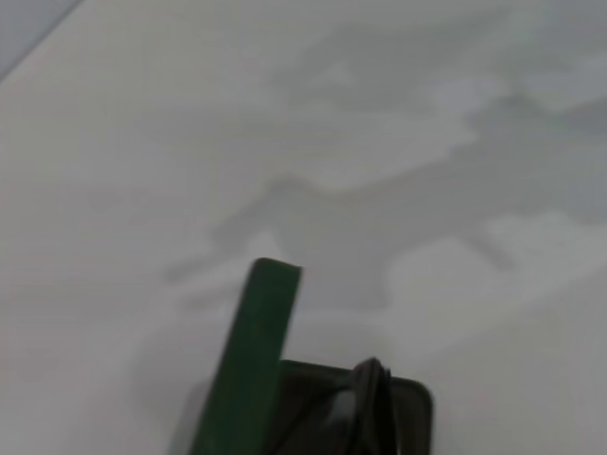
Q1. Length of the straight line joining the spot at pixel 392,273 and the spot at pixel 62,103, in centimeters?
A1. 22.5 centimeters

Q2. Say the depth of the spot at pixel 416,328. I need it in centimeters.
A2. 28.1 centimeters

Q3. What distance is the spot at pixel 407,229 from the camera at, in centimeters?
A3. 31.9 centimeters

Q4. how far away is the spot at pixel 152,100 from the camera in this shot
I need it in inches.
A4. 15.4 inches

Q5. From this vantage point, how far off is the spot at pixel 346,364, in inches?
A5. 10.6 inches

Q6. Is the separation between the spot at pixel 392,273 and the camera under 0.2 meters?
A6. nope

